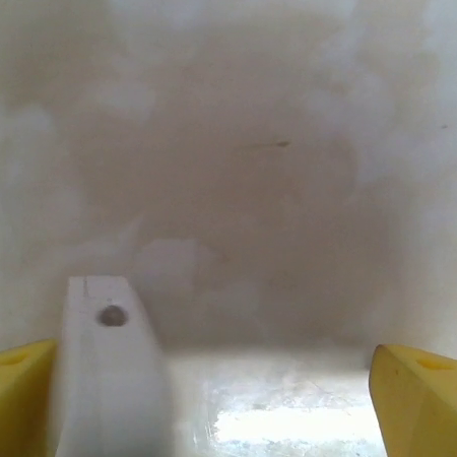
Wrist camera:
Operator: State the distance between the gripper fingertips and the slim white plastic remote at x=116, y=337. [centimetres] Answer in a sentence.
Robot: Distance from the claw tips to the slim white plastic remote at x=116, y=337 is estimated at 2.9 centimetres.
